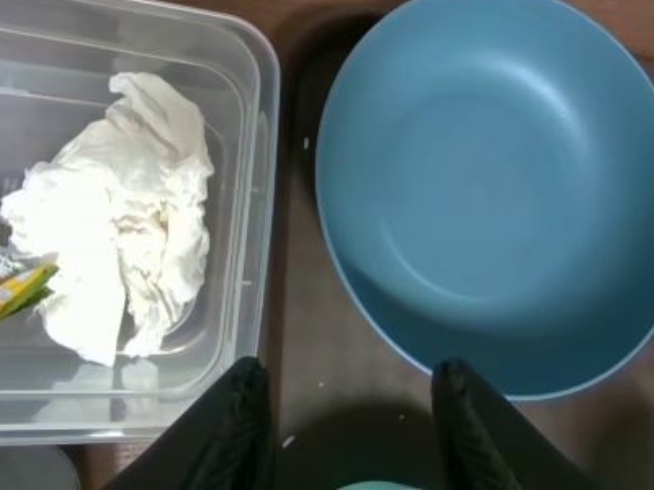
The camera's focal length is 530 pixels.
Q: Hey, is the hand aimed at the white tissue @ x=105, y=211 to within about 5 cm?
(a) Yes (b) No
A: b
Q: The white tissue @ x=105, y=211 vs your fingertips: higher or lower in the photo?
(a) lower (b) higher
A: b
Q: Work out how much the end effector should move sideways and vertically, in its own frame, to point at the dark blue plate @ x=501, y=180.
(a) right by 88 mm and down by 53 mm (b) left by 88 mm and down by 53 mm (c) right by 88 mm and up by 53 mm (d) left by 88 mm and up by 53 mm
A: a
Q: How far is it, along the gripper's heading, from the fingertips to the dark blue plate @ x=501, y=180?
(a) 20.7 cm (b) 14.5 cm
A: a
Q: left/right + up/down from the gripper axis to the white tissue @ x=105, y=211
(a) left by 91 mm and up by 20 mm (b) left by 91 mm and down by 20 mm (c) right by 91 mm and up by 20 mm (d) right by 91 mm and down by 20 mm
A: b
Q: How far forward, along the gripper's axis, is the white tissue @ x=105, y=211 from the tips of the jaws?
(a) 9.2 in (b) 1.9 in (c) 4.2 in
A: c
